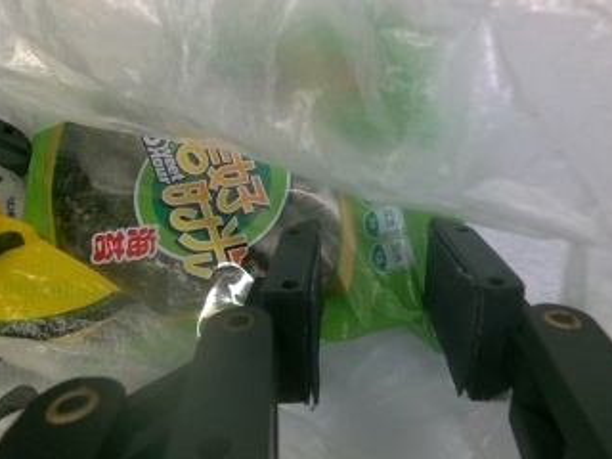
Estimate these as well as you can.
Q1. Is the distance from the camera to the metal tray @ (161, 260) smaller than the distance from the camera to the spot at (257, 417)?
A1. There isn't a metal tray in this view.

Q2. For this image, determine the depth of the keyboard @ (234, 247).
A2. I can't find the keyboard in this picture.

Q3. Can you tell if the spot at (293, 262) is closer to the camera than the packet @ (199, 205)?
A3. Yes.

